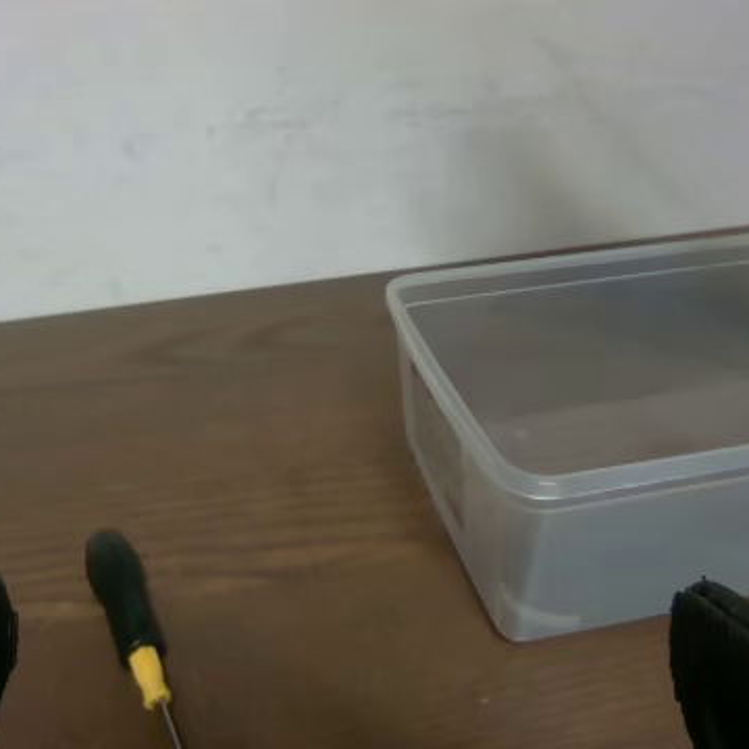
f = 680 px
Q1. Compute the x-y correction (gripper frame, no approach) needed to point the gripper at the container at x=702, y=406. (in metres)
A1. Right: 0.223 m / down: 0.130 m.

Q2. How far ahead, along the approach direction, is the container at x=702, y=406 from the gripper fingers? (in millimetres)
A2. Approximately 298 mm.

